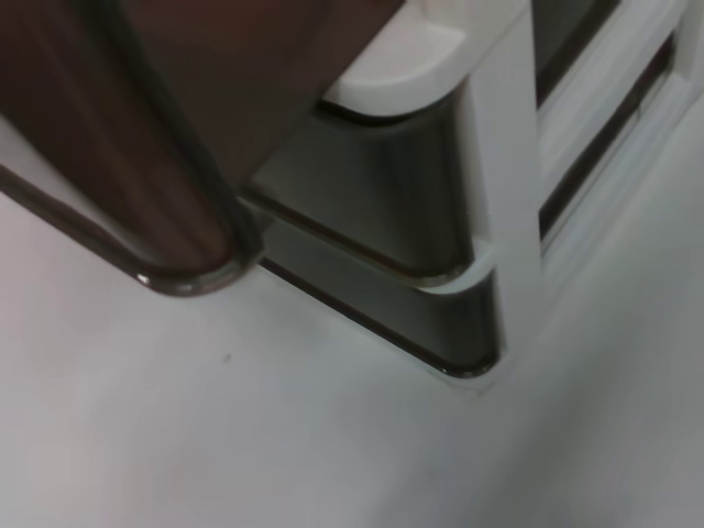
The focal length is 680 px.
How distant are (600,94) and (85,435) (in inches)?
11.55

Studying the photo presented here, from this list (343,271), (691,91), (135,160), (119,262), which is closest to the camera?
(135,160)

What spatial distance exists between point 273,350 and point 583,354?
15.2 cm

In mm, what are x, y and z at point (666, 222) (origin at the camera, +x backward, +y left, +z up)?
(-343, -165, 17)

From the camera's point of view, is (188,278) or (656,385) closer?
(188,278)

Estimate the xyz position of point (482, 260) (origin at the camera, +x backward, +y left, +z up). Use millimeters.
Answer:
(-237, -51, -1)

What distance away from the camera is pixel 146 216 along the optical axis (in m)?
0.126

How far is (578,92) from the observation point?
25.8 cm

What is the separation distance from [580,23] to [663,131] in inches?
5.06

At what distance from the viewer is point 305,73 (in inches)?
5.84

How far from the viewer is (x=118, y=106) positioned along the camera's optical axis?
0.108 m

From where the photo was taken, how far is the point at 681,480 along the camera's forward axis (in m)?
0.295

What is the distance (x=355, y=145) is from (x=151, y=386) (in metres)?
0.228

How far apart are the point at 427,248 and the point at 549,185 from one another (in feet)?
0.196

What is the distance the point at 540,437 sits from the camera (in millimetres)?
312

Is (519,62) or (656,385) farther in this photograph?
(656,385)

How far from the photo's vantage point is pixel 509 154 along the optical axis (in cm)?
21.1

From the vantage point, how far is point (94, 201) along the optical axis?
12.4 centimetres

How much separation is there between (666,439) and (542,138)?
153 millimetres

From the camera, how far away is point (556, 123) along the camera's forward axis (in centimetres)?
25.1

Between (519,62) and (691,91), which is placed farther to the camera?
(691,91)

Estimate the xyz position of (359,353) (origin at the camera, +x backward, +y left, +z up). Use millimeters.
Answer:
(-345, -13, -49)

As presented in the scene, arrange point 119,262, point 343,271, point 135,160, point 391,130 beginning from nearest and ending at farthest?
1. point 135,160
2. point 119,262
3. point 391,130
4. point 343,271
